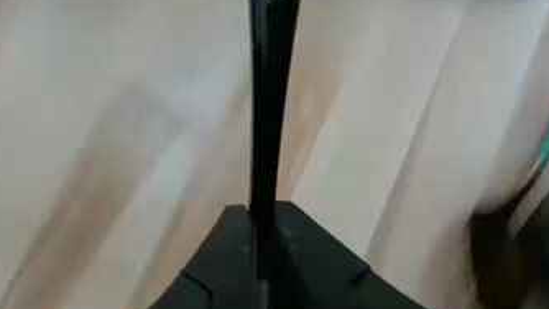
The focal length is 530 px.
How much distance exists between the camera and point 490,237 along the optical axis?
9.91 inches

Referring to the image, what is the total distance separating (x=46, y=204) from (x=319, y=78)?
0.126m

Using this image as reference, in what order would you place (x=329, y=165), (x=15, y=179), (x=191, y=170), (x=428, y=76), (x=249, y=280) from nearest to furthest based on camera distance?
(x=249, y=280) → (x=15, y=179) → (x=191, y=170) → (x=329, y=165) → (x=428, y=76)

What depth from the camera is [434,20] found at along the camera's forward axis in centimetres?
26.2

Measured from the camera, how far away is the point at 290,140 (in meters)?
0.231

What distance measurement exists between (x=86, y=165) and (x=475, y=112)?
18.5cm

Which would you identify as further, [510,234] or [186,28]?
[510,234]

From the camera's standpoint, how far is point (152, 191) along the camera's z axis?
8.15 inches

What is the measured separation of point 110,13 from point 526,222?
20.4 centimetres

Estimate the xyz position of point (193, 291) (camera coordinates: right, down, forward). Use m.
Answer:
(-0.011, 0.018, 0.069)

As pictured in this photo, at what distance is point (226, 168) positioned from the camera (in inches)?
8.63

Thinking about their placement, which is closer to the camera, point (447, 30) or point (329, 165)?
point (329, 165)

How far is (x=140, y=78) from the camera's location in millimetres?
206

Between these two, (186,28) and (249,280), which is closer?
(249,280)

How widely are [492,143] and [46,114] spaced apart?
0.680 ft

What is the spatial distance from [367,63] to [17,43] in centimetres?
15.0

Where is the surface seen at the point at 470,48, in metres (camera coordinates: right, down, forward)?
(0.094, -0.052, 0.270)

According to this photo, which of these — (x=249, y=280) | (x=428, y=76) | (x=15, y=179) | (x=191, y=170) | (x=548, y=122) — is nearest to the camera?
(x=249, y=280)

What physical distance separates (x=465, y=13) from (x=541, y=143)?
76mm

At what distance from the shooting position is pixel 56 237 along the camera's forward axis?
0.192 m

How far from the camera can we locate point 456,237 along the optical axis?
10.37 inches

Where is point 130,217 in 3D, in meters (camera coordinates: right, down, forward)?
(-0.056, 0.025, 0.203)

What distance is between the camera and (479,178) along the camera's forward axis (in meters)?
0.270
